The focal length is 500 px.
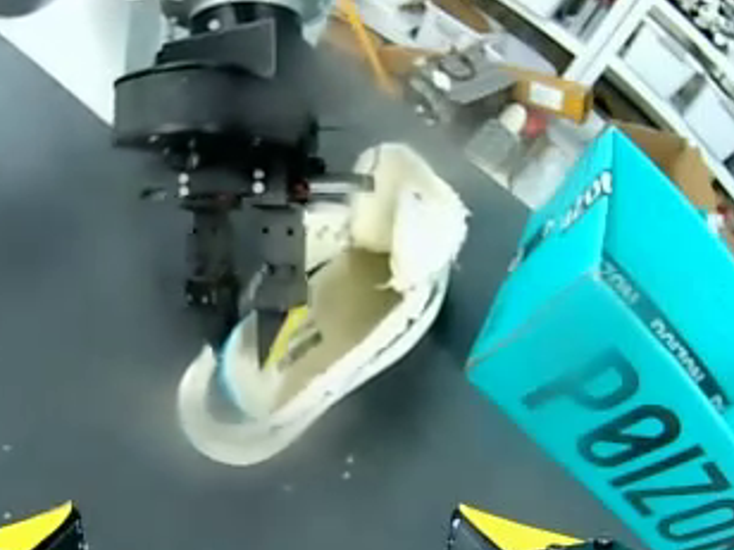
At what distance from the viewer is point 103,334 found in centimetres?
30.4

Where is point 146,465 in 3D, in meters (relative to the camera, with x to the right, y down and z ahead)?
(-0.132, 0.115, 0.269)

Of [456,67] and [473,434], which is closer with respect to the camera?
[473,434]

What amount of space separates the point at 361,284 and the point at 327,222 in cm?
4.9

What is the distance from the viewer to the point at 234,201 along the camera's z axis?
9.84 inches

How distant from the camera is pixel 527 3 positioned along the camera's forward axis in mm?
1824

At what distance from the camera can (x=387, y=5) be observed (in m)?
2.279

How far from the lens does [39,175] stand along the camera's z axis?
0.354 metres

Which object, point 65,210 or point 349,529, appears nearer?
point 349,529

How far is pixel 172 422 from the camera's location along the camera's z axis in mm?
292

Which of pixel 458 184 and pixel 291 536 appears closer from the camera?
pixel 291 536

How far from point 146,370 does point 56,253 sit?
119 mm

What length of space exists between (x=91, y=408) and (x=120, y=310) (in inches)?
2.96

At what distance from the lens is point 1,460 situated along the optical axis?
22.8cm

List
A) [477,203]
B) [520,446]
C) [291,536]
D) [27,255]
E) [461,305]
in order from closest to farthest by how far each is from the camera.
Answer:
[291,536] → [27,255] → [520,446] → [461,305] → [477,203]

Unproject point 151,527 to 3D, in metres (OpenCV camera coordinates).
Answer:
(-0.123, 0.148, 0.249)

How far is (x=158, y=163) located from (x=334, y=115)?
0.709 ft

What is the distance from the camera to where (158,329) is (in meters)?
0.324

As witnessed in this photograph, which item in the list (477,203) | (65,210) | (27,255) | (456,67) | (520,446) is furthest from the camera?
(456,67)

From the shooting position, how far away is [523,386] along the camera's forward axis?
38.0cm

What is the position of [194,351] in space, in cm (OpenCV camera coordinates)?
(-11.7, 5.1, 32.6)

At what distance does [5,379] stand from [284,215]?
20.9cm

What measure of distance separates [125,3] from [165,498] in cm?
36.0
